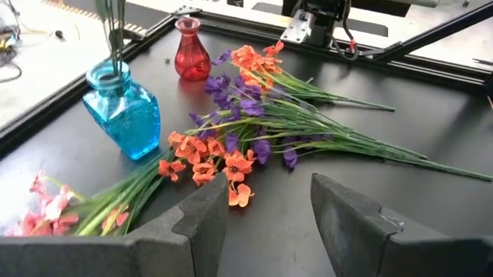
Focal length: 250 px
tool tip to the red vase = 40 cm
